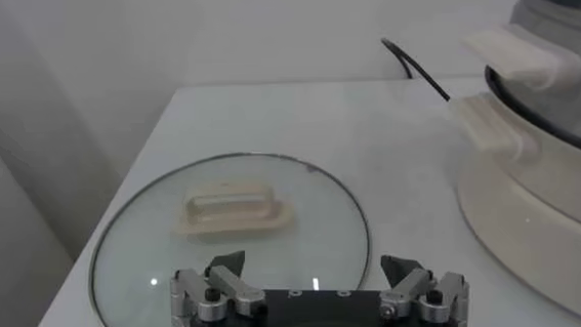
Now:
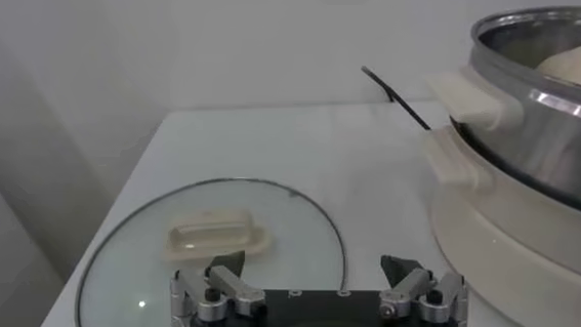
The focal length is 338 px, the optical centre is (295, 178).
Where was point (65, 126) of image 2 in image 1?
[72, 102]
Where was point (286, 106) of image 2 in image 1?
[300, 81]
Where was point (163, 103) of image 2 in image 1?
[173, 77]
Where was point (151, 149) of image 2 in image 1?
[162, 124]
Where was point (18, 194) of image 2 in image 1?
[27, 172]
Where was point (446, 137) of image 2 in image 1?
[482, 104]
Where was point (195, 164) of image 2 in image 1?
[208, 139]
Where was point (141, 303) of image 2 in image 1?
[153, 281]
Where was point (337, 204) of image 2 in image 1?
[358, 180]
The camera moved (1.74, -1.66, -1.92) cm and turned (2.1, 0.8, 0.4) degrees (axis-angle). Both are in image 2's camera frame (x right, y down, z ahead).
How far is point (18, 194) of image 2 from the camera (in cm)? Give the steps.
Same point in image 1: (27, 172)
Lens distortion: small
Without the rotation = (27, 172) rotated by (-2.1, -0.8, -0.4) degrees = (19, 186)
Shift in y = 186 - 194 = -8 px, too small to triangulate
Depth by eye ≈ 74.8 cm
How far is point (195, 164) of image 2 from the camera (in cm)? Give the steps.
Same point in image 1: (208, 139)
Lens distortion: small
Without the rotation = (208, 139) rotated by (-2.1, -0.8, -0.4) degrees = (203, 152)
Shift in y = 152 - 164 = -12 px
Pixels from centre = 152 - 178 = -26 px
Depth = (focal length * move down - pixels from centre * move ahead) / shift = (338 * (-1.66) - (-26) * (-1.92)) / (-12) = (-561.08 - 49.92) / (-12) = -611 / (-12) = 50.9 cm
